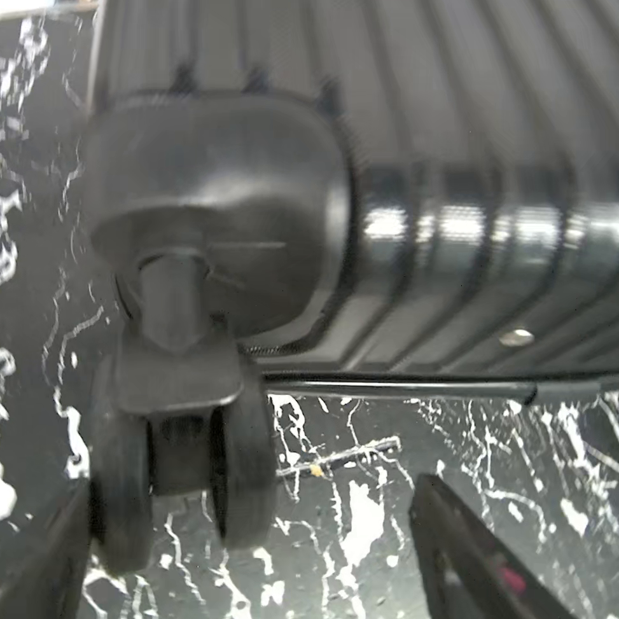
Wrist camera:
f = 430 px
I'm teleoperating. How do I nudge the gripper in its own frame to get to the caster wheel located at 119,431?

Left by 1.1 in, then up by 0.7 in, then forward by 0.1 in.

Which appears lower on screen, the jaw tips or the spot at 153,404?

The jaw tips.

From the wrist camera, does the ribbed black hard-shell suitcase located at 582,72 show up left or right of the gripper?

Right.

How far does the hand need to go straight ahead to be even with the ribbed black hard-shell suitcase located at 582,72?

Roughly 2.8 in.

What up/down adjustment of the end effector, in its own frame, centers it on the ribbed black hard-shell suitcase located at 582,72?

Up by 3.0 in.

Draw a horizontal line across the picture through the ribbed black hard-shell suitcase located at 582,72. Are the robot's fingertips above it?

No.

